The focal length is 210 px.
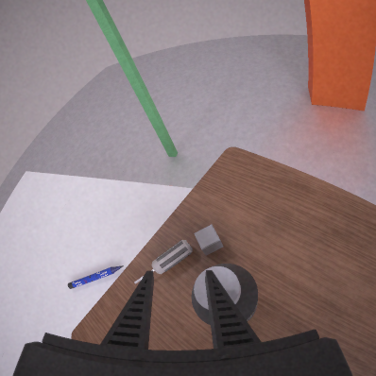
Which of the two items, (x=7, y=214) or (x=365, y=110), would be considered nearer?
(x=7, y=214)

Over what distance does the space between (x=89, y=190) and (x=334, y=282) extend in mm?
454

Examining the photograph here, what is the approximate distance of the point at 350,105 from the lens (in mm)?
1456

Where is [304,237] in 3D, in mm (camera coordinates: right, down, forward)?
(146, 61, 232)

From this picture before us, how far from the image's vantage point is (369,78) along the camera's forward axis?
115.6 centimetres

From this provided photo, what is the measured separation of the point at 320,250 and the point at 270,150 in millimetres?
1390

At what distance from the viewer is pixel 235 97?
6.693 ft

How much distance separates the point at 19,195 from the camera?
52.9 cm

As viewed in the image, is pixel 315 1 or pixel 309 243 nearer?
pixel 309 243

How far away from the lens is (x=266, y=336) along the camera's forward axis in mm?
179

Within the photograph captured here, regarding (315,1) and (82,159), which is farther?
(82,159)

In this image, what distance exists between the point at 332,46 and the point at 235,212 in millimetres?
1786

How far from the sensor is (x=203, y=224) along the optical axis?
28.9cm

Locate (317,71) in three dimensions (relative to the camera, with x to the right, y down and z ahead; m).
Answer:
(1.097, -0.992, 1.365)

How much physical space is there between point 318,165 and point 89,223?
1.443 m

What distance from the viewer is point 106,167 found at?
197.2cm

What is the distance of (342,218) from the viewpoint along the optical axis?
226mm

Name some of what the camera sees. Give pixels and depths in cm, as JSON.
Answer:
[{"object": "screwdriver", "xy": [171, 257], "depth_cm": 25.1}, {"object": "bottle", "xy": [232, 287], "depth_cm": 12.2}, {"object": "pen", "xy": [93, 277], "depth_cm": 27.6}, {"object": "block", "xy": [208, 240], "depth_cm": 24.6}]
